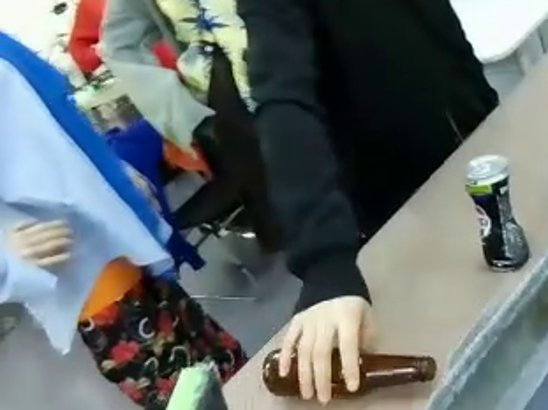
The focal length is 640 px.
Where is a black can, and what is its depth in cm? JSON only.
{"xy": [496, 212], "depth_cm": 71.2}
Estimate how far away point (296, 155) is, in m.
0.749
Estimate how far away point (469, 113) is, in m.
1.125
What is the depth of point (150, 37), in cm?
145.3
